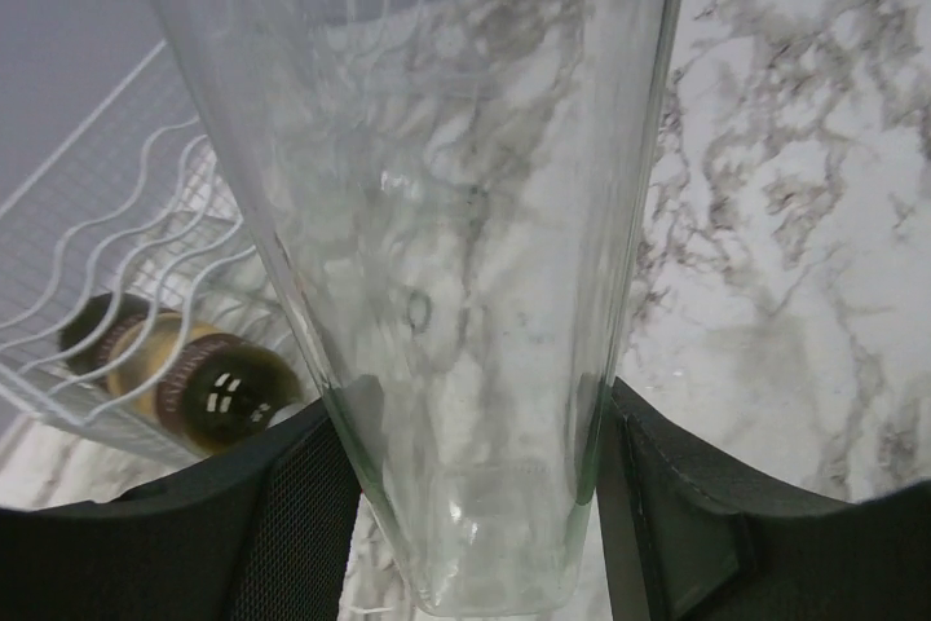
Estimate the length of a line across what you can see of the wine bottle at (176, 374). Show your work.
Real size ≈ 6.7 cm
Edges: (153, 421), (202, 323)
Apparent size = √((202 − 153)² + (421 − 323)²) = 110 px
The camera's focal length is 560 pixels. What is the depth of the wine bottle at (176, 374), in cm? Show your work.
Distance from the camera = focal length × real size ÷ apparent size = 560 × 6.7 ÷ 110 = 34.1 cm
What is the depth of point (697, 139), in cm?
39.0
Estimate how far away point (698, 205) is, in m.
0.361
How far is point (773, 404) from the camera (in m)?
0.283
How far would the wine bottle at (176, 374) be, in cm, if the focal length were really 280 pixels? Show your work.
Distance from the camera = focal length × real size ÷ apparent size = 280 × 6.7 ÷ 110 = 17.1 cm
